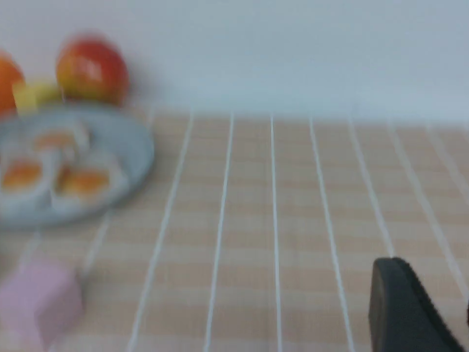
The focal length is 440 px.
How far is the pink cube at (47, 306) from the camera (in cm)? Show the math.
Actual size ~ 5.0 cm
Edge pixels: (13, 273), (68, 327)
Size in the image = sqrt((68 - 13)**2 + (327 - 273)**2) = 77 px
Depth = focal length * actual size / size in the image = 440 * 5.0 / 77 = 28.6 cm
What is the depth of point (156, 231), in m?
0.380
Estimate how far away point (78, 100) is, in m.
0.495
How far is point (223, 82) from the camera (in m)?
0.561
